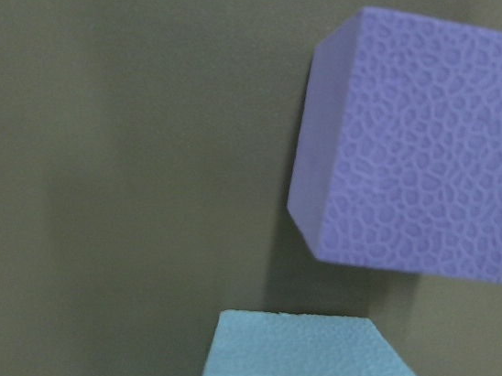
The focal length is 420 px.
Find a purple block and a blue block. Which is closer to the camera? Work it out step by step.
Purple block: at (424, 166), depth ≈ 10.1 cm
Blue block: at (267, 358), depth ≈ 12.7 cm
Compare the depths: 10.1 < 12.7
Answer: purple block
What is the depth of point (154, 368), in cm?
17.3
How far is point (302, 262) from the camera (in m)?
0.168
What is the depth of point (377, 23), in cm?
9.5
